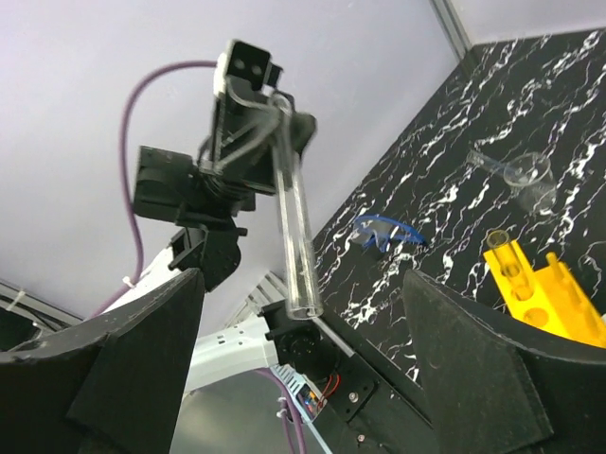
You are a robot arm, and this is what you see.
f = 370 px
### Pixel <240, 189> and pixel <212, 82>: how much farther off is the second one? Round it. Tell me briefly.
By about 32 cm.

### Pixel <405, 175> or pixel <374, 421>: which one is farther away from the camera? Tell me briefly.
Pixel <405, 175> sits farther back.

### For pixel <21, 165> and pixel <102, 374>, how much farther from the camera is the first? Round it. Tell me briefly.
About 51 cm further away.

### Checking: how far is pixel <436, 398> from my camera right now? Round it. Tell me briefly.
I'd say 11 cm.

